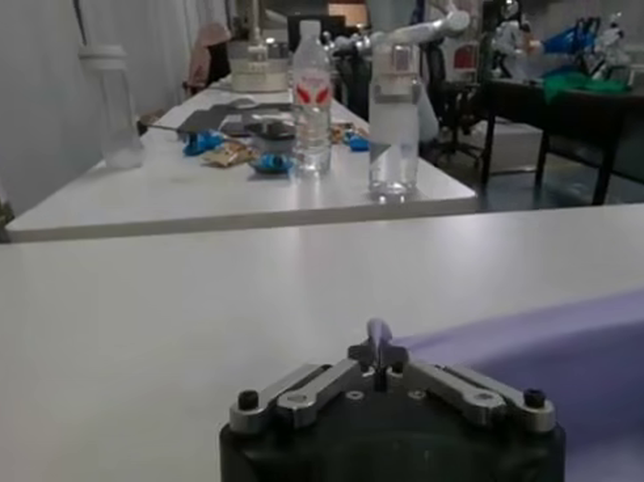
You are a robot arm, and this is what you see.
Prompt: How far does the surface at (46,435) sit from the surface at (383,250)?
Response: 29.9 cm.

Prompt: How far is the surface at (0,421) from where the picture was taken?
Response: 25.3 cm.

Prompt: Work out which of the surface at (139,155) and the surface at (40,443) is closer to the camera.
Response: The surface at (40,443).

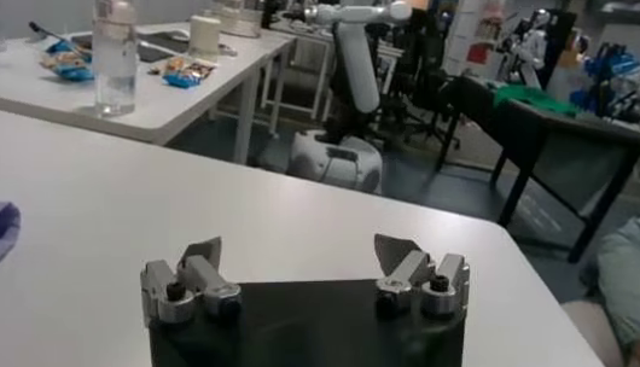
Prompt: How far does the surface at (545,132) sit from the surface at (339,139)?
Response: 107.9 cm.

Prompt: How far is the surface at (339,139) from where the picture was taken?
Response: 240.1 cm.

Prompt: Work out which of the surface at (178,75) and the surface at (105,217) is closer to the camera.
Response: The surface at (105,217).

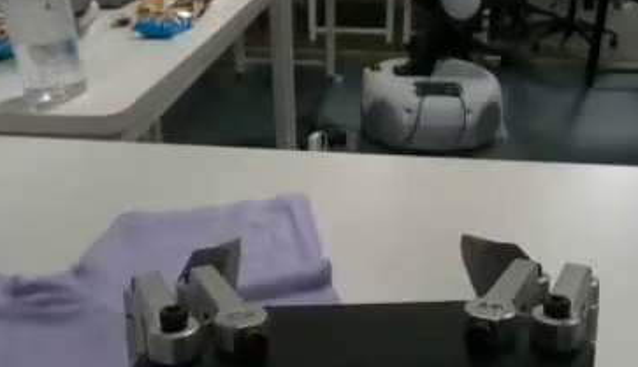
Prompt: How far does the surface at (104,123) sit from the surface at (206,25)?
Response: 39.8 cm.

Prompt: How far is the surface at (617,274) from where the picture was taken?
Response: 38.1 cm.

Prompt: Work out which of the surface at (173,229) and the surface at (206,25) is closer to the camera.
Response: The surface at (173,229).

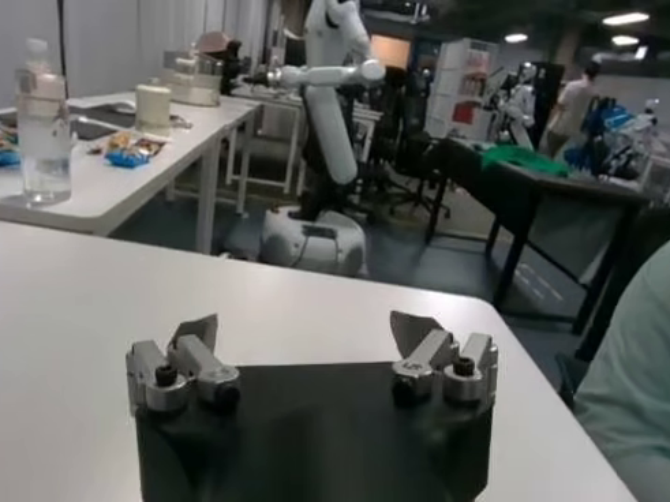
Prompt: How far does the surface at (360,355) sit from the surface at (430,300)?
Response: 18.5 cm.

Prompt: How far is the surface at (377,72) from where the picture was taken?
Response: 171.8 cm.

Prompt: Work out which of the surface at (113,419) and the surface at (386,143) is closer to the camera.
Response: The surface at (113,419).

